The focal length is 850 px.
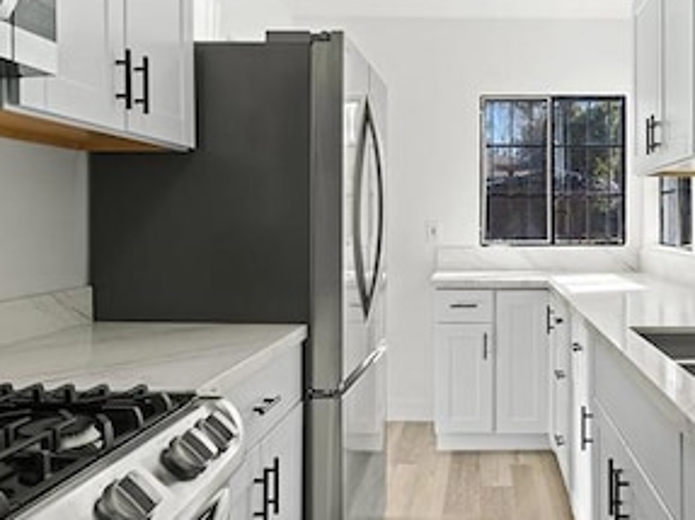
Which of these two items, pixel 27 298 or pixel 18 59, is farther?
pixel 27 298

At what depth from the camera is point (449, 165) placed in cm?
523

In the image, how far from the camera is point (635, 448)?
1.77m

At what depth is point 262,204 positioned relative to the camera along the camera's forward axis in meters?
2.53

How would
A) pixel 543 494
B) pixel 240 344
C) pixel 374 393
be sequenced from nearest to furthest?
pixel 240 344
pixel 374 393
pixel 543 494

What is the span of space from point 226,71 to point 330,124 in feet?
1.13

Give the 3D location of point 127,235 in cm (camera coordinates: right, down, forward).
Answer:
(-63, -7, 261)

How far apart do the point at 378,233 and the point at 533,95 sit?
8.24ft

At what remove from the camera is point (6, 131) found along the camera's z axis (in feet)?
6.88

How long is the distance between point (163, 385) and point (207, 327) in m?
0.81

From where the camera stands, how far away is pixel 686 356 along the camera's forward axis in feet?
7.07

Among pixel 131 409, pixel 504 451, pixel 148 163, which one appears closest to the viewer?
pixel 131 409

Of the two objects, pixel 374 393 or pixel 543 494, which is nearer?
pixel 374 393

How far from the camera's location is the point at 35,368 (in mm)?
1860

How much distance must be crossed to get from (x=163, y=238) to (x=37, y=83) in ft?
3.23

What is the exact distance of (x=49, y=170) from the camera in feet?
7.93

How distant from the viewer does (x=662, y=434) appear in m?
1.48

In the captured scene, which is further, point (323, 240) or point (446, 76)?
point (446, 76)

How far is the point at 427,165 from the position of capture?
17.2 feet

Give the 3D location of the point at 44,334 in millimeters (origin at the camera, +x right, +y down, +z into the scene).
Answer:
(-765, 190, 2347)

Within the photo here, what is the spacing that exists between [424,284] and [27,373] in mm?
3651

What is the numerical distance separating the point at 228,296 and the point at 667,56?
170 centimetres

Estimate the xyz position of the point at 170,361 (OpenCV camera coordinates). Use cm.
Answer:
(-37, 22, 191)
